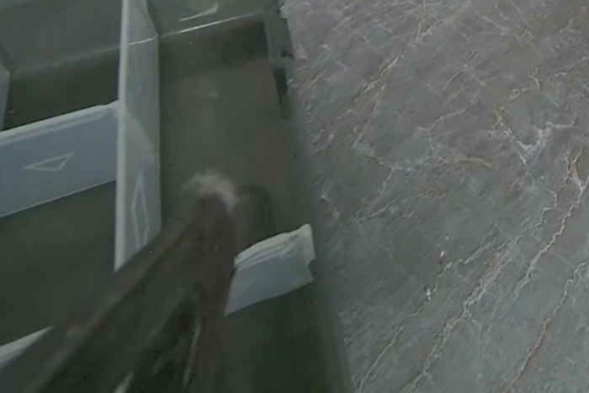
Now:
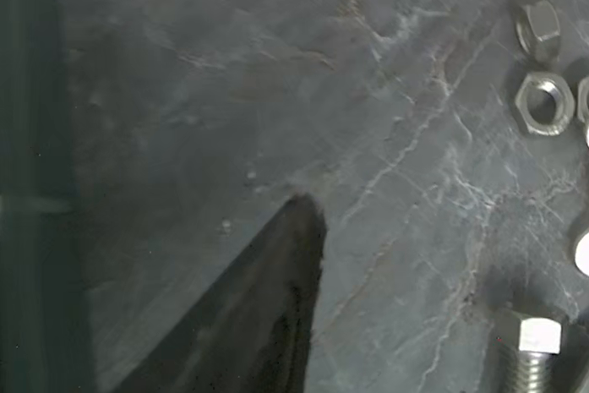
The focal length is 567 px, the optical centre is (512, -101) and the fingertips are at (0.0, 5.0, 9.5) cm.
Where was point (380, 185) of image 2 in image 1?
[541, 262]
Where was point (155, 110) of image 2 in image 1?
[367, 203]
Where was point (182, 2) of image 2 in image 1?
[377, 122]
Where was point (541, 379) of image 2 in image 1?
out of view
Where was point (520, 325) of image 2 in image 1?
out of view
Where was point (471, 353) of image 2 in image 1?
out of view
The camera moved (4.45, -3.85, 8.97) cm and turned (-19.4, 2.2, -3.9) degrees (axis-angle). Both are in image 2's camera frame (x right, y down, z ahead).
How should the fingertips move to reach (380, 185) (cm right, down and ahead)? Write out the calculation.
Match in image 1: (541, 262)
Lens distortion: small
Corrected for the turn = (541, 262) rotated by (19.4, -2.2, 3.9) degrees = (501, 33)
Parallax in y = 33 - 185 = -152 px
Pixels from centre = 33 - (-101) = 134 px
Depth = (focal length * move down - pixels from centre * move ahead) / parallax = (567 * (-3.85) - 134 * 8.97) / (-152) = (-2182.95 - 1201.98) / (-152) = -3384.93 / (-152) = 22.3 cm
Right of the camera ~ -5.2 cm
Down from the camera ~ 10.5 cm
From the fingertips = (right, down, depth) - fingertips = (-5.2, 10.5, 22.3) - (0.0, 5.0, 9.5) = (-5.2, 5.5, 12.8) cm
Between the fingers? no
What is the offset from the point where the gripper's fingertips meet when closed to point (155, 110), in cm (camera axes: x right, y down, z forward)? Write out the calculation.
Match in image 1: (367, 203)
Lens distortion: small
Corrected for the turn = (367, 203) rotated by (19.4, -2.2, 3.9) degrees = (348, -21)
Parallax in x = 348 - 155 = 193 px
Pixels from centre = 348 - 512 = -164 px
Depth = (focal length * move right - pixels from centre * move ahead) / parallax = (567 * 4.45 - (-164) * 8.97) / 193 = (2523.15 - (-1471.08)) / 193 = 3994.23 / 193 = 20.7 cm
Right of the camera ~ -13.1 cm
Down from the camera ~ 7.2 cm
From the fingertips = (right, down, depth) - fingertips = (-13.1, 7.2, 20.7) - (0.0, 5.0, 9.5) = (-13.1, 2.2, 11.2) cm
Between the fingers? no
